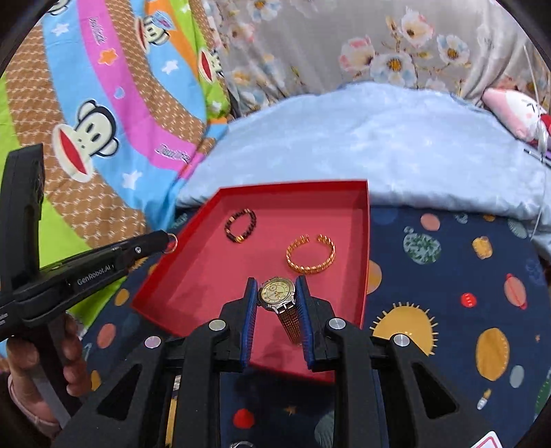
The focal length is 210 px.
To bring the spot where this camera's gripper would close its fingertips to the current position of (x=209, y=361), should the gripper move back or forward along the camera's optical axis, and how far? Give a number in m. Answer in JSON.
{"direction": "back", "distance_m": 0.070}

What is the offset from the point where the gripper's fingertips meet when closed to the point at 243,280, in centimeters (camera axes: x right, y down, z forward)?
(-4.2, 2.1, 12.4)

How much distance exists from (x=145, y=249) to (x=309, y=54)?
1019 millimetres

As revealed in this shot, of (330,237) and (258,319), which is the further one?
(330,237)

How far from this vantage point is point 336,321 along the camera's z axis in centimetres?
7.9

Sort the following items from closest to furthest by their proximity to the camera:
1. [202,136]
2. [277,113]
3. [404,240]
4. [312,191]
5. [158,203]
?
[404,240] < [312,191] < [158,203] < [202,136] < [277,113]

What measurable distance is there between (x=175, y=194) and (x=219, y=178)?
0.107 meters

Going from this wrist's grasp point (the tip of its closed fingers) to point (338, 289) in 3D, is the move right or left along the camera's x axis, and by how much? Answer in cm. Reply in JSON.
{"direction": "right", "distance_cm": 6.3}

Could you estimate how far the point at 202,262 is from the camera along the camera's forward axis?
295 mm

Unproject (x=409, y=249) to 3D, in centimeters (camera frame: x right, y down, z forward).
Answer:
(15.6, 2.0, 21.6)

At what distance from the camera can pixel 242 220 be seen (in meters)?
0.344

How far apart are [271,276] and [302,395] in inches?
5.49

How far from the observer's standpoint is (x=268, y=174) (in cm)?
37.6

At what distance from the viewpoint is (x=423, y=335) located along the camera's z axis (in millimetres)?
142

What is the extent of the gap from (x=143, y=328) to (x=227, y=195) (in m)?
0.250

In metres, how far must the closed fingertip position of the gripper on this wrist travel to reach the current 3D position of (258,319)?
0.096

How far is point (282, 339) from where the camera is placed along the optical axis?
0.605ft

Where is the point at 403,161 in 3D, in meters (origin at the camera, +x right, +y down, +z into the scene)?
(0.215, -0.119, 0.302)

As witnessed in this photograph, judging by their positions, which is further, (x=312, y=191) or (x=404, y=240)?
(x=312, y=191)

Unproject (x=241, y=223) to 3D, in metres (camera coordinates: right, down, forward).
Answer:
(-0.055, -0.013, 0.337)

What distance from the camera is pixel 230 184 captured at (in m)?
0.379

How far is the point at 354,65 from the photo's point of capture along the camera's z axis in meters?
0.690

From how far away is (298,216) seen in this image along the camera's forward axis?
12.31 inches

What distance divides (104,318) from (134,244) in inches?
9.99

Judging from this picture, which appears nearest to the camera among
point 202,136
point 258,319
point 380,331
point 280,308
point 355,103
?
point 280,308

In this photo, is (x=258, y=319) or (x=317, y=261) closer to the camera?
(x=258, y=319)

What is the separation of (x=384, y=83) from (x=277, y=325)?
3.422ft
